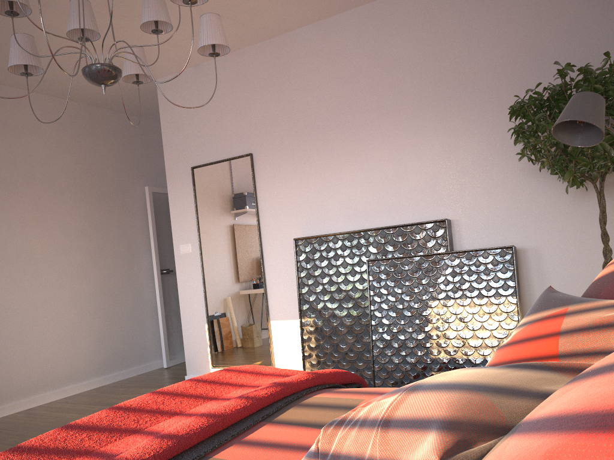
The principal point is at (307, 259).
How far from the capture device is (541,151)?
115 inches

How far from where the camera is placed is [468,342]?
348 cm

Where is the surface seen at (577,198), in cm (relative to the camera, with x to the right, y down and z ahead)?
(169, -38, 333)

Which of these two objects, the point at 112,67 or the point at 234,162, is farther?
the point at 234,162

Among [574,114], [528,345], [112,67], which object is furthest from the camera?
[112,67]

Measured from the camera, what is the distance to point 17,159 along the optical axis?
4.85 metres

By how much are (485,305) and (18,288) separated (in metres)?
3.95

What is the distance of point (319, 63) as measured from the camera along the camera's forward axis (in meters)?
4.18

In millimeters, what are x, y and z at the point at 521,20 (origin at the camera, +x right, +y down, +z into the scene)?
(1391, -1549, 3435)

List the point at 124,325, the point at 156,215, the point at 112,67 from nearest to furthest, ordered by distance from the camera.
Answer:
the point at 112,67, the point at 124,325, the point at 156,215

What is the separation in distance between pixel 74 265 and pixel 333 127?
295cm

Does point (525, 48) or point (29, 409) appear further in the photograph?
point (29, 409)

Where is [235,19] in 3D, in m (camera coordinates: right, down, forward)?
(-0.53, -1.80, 3.99)

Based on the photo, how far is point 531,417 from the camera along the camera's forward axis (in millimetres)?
618

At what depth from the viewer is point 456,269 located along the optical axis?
355 centimetres

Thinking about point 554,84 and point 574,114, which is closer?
point 574,114

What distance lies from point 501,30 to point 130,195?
4.16 metres

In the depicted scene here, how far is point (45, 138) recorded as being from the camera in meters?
5.11

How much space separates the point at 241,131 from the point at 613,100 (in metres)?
2.86

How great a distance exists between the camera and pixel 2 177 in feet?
15.5

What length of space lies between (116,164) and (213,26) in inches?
143

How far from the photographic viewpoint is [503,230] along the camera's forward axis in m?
3.56

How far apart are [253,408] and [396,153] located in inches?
105
